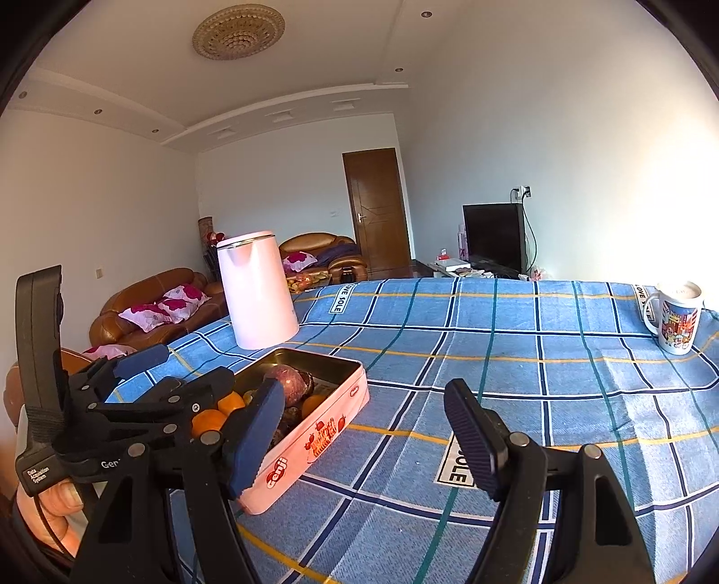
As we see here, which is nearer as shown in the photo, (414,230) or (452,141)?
(452,141)

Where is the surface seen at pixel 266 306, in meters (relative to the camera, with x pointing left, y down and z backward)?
(0.178, -0.006, -0.491)

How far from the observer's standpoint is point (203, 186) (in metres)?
3.77

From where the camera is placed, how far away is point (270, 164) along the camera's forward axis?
3.84 metres

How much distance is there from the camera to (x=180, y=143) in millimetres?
2990

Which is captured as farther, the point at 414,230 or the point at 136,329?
the point at 414,230

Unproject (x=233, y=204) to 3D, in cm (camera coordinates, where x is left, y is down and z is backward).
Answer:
(213.2, -172.4, -394.6)

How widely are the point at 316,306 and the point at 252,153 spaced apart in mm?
4376

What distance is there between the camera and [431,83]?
7.040ft

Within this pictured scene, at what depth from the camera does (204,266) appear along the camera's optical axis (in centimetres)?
393.0

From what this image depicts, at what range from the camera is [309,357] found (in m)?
0.35

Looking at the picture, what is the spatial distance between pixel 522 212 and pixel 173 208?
424.9cm

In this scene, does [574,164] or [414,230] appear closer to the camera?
[574,164]

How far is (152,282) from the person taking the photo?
239.3 cm

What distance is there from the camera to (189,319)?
2185 mm

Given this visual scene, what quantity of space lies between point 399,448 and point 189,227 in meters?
4.59

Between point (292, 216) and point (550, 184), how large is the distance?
375.1 centimetres
